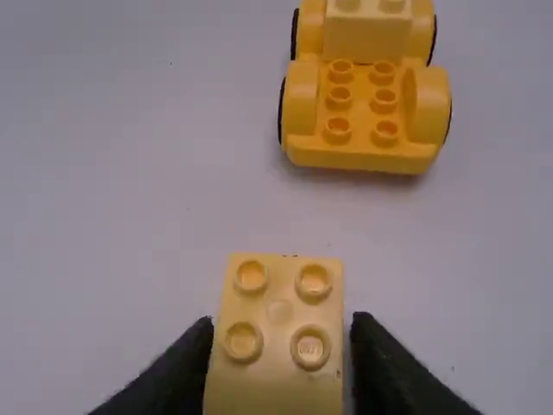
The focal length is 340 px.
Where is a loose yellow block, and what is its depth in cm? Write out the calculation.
Position in the image: (282, 311)
Edges: (214, 333), (344, 333)
Size in the image = 344 - 214 = 130 px
Real size ≈ 3.0 cm
Distance = focal length * real size / size in the image = 340 * 3.0 / 130 = 7.8 cm
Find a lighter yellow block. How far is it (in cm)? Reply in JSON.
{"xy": [368, 32], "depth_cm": 12.5}
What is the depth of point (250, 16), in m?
0.195
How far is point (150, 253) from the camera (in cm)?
11.7
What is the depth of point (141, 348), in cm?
10.1
